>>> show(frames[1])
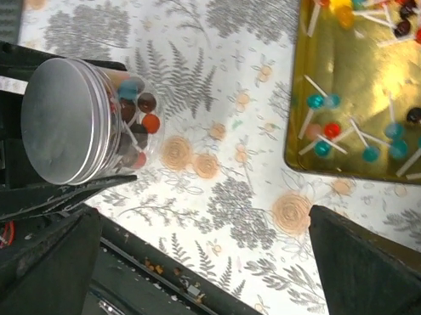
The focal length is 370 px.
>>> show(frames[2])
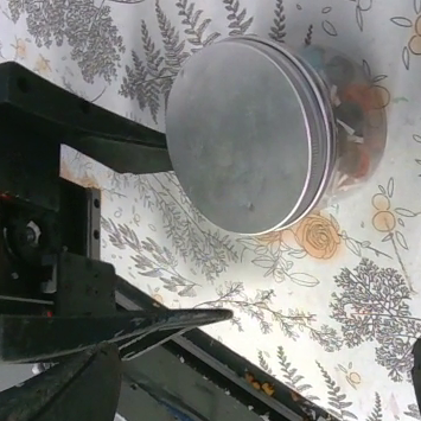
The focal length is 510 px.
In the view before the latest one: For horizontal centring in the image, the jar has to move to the right.
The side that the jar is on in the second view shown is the right.
